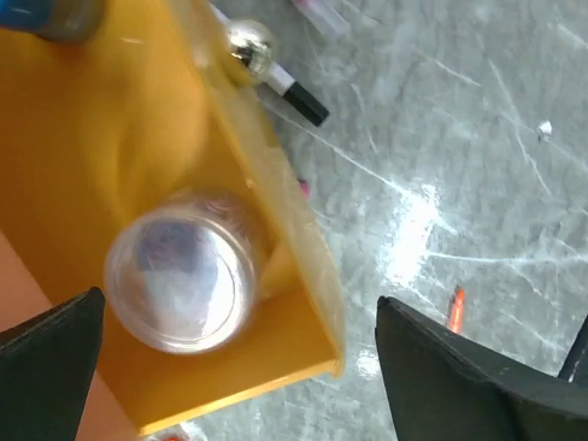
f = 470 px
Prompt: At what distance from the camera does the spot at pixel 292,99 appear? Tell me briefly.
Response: Maybe 0.299m.

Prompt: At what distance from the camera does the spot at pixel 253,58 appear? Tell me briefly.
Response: Maybe 0.166m.

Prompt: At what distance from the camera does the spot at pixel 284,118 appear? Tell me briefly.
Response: Maybe 0.308m.

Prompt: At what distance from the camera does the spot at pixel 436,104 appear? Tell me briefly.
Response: Maybe 0.302m.

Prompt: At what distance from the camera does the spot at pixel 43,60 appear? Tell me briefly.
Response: Maybe 0.203m.

